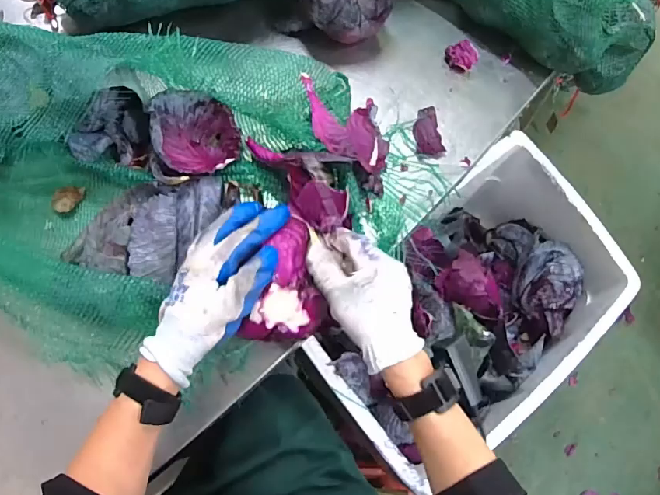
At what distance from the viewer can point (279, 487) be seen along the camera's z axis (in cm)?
50.9

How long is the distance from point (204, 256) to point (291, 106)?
25.7 cm

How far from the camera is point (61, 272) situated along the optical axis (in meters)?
0.468

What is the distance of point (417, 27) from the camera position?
27.53 inches

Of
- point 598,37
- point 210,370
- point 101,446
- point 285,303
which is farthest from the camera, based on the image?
point 598,37

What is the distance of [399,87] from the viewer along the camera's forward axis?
64.8cm

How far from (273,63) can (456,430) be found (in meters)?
0.463

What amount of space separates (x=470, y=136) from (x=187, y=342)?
461 mm

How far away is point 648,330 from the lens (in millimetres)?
1437

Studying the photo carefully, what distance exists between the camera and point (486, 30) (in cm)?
70.8

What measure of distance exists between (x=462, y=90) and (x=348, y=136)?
209mm

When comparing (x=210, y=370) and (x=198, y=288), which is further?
(x=210, y=370)

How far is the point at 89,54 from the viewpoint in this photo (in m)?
0.502

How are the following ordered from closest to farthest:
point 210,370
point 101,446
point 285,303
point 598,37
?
point 101,446, point 285,303, point 210,370, point 598,37

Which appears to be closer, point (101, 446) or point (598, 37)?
point (101, 446)

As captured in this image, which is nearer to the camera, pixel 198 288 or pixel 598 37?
pixel 198 288

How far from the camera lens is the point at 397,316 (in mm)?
398

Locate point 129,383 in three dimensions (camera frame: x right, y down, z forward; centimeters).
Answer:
(-17.0, 12.0, 37.3)

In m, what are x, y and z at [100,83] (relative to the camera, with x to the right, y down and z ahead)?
(-0.272, -0.189, 0.493)

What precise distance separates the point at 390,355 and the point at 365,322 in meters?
0.035

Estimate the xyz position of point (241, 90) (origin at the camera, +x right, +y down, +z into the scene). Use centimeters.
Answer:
(-10.9, -19.2, 55.7)

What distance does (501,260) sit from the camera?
0.932 meters

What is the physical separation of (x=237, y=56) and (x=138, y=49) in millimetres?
124
